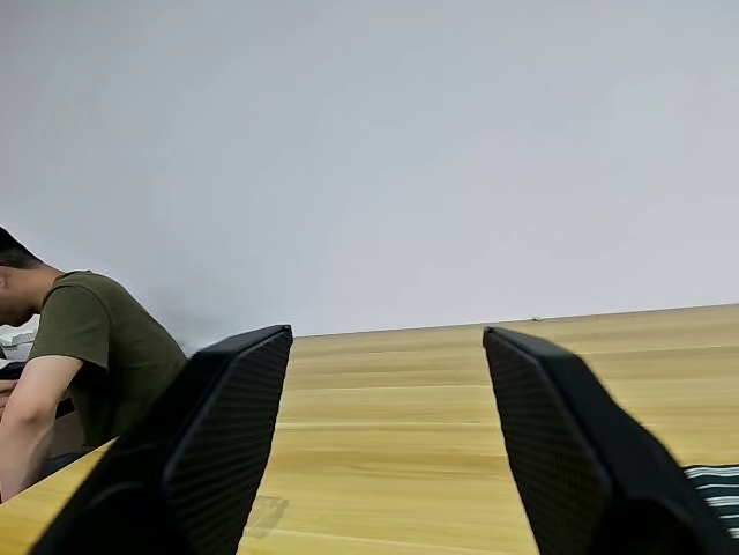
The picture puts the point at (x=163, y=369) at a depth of 802 millimeters.
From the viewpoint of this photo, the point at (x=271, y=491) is 388 millimeters away.
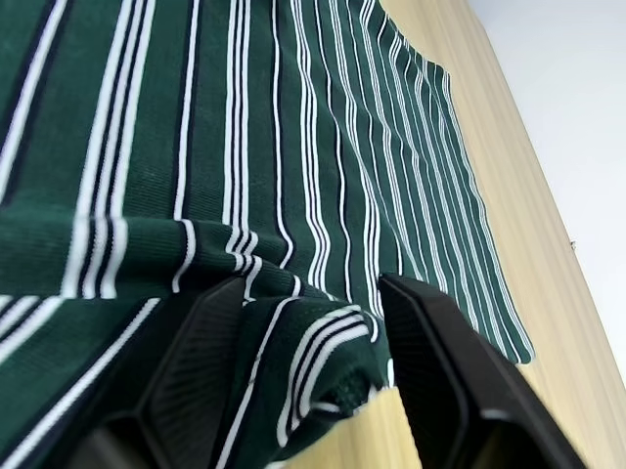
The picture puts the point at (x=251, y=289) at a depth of 105 millimeters.
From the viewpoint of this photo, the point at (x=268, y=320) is 90 millimeters away.
